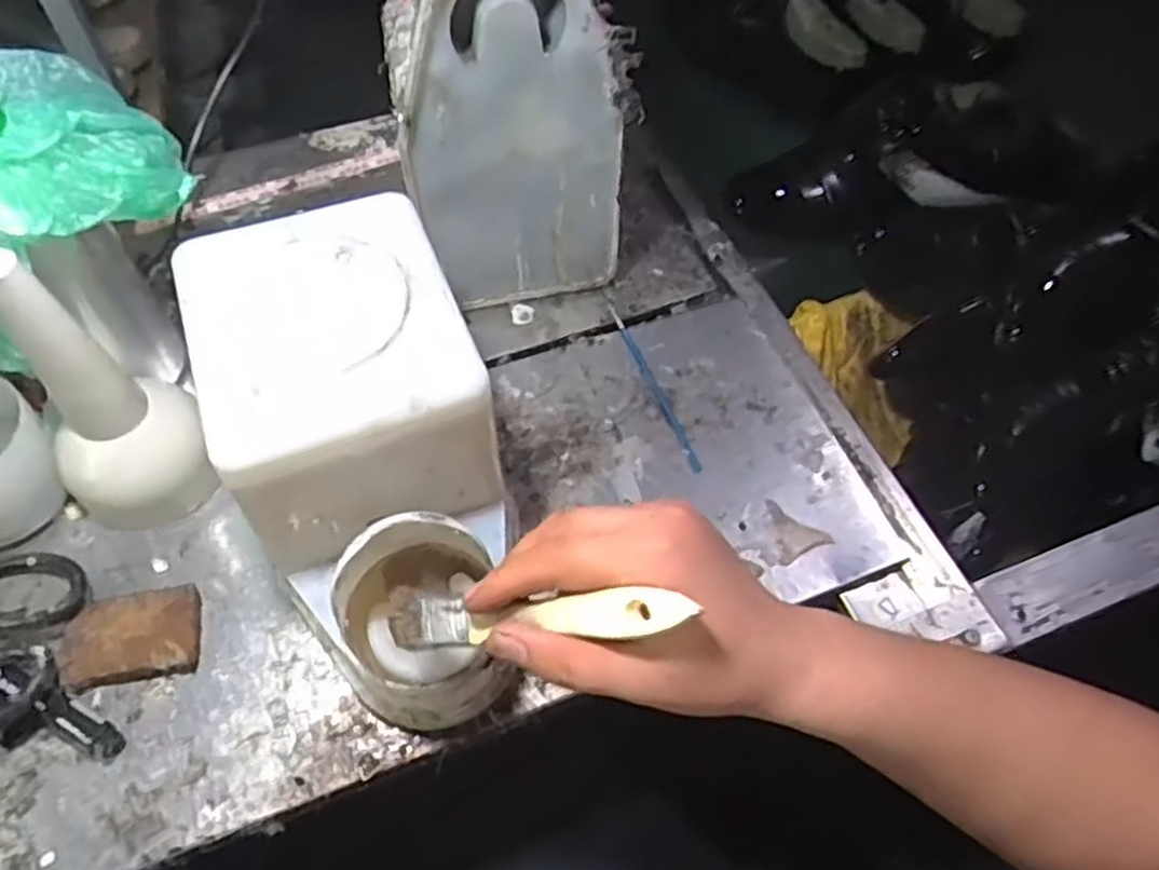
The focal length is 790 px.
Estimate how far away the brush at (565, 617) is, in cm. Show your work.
Opposite edges: (388, 617), (695, 617)
Real size parallel to the image plane ≈ 12.7 cm
Size in pixels = 695 - 388 = 307 px
Depth = focal length * real size / size in pixels = 790 * 12.7 / 307 = 32.7 cm
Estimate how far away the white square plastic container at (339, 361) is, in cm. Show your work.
Opposite edges: (254, 225), (332, 562)
Real size parallel to the image plane ≈ 18.6 cm
Size in pixels = sqrt((332 - 254)^2 + (562 - 225)^2) = 346 px
Depth = focal length * real size / size in pixels = 790 * 18.6 / 346 = 42.5 cm
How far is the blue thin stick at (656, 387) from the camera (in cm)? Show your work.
Opposite edges: (608, 300), (701, 471)
Real size parallel to the image plane ≈ 14.0 cm
Size in pixels = sqrt((701 - 608)^2 + (471 - 300)^2) = 195 px
Depth = focal length * real size / size in pixels = 790 * 14.0 / 195 = 56.7 cm
